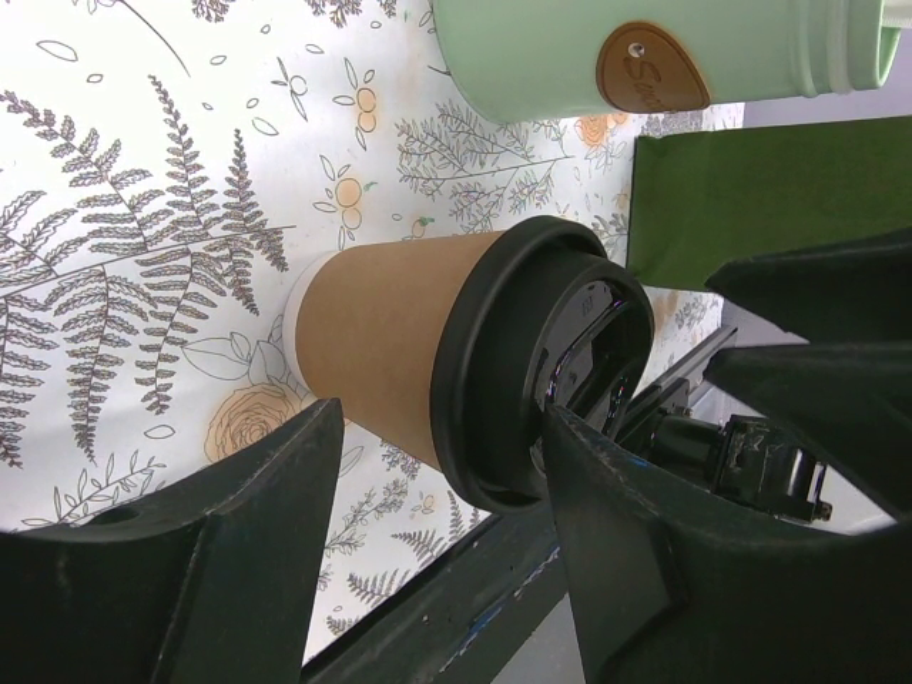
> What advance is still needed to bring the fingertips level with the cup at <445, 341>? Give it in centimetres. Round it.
1 centimeter
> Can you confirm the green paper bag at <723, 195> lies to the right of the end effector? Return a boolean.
true
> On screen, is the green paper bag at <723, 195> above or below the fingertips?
above
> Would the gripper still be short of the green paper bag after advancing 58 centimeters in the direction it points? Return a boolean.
false
